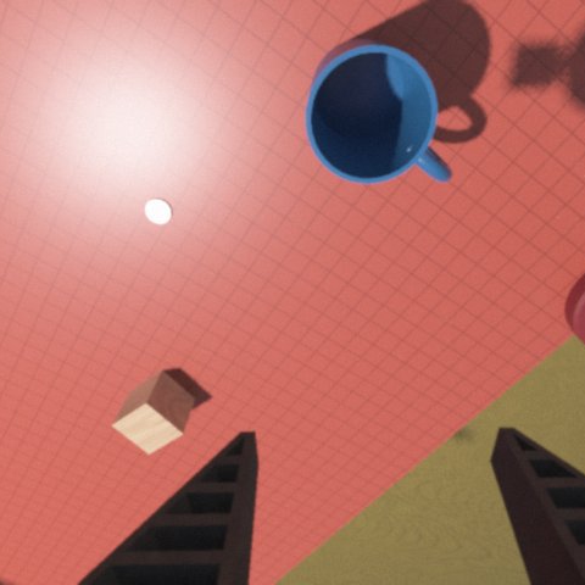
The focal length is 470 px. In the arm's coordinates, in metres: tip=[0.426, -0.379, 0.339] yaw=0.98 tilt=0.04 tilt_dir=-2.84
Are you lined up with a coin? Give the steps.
Coin: pixel (159, 211)
Spot straight below the gripper: (342, 161)
Error right in the picture ≈ -0.150 m
Error up in the picture ≈ -0.039 m
Picture right, in the arm's axes = (cos(yaw), sin(yaw)) = (cos(0.98), sin(0.98)) = (0.557, 0.830)
Picture up, in the arm's axes = (-sin(yaw), cos(yaw)) = (-0.830, 0.557)
Move = error right × picture right + error up × picture up = -0.150 × (0.557, 0.830) + (-0.039) × (-0.830, 0.557) = (-0.051, -0.146) m
Target = tip + move = (0.426, -0.379) + (-0.051, -0.146) = (0.375, -0.525) m
Length of the move = √((-0.051)² + (-0.146)²) = 0.155 m
Lined up (within 0.02 m)? 0.155 ≥ 0.02, so no
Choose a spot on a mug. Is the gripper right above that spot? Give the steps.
Mug: pixel (373, 113)
Spot straight below the gripper: (342, 161)
Error right in the picture ≈ 0.021 m
Error up in the picture ≈ 0.035 m
Picture right, in the arm's axes = (cos(yaw), sin(yaw)) = (cos(0.98), sin(0.98)) = (0.557, 0.830)
Picture up, in the arm's axes = (-sin(yaw), cos(yaw)) = (-0.830, 0.557)
Move = error right × picture right + error up × picture up = 0.021 × (0.557, 0.830) + 0.035 × (-0.830, 0.557) = (-0.017, 0.037) m
Target = tip + move = (0.426, -0.379) + (-0.017, 0.037) = (0.409, -0.342) m
Length of the move = √((-0.017)² + 0.037²) = 0.041 m
Lined up (within 0.02 m)? 0.041 ≥ 0.02, so no
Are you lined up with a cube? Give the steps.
Cube: pixel (155, 412)
Spot straight below the gripper: (342, 161)
Error right in the picture ≈ -0.171 m
Error up in the picture ≈ -0.218 m
Picture right, in the arm's axes = (cos(yaw), sin(yaw)) = (cos(0.98), sin(0.98)) = (0.557, 0.830)
Picture up, in the arm's axes = (-sin(yaw), cos(yaw)) = (-0.830, 0.557)
Move = error right × picture right + error up × picture up = -0.171 × (0.557, 0.830) + (-0.218) × (-0.830, 0.557) = (0.086, -0.263) m
Target = tip + move = (0.426, -0.379) + (0.086, -0.263) = (0.512, -0.642) m
Length of the move = √(0.086² + (-0.263)²) = 0.277 m
Lined up (within 0.02 m)? 0.277 ≥ 0.02, so no
